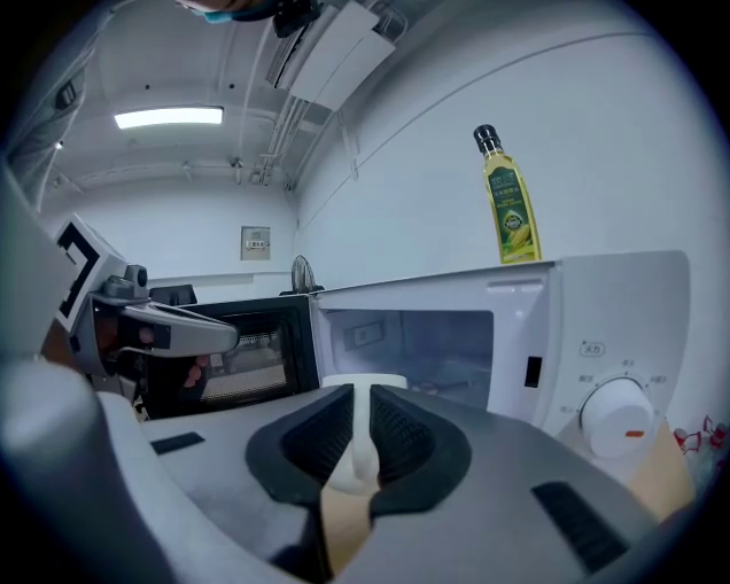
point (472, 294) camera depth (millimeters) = 119
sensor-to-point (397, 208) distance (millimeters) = 1046
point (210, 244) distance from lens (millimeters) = 1908
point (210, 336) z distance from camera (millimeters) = 115
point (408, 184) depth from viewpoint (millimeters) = 964
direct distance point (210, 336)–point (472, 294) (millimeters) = 215
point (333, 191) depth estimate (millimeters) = 1669
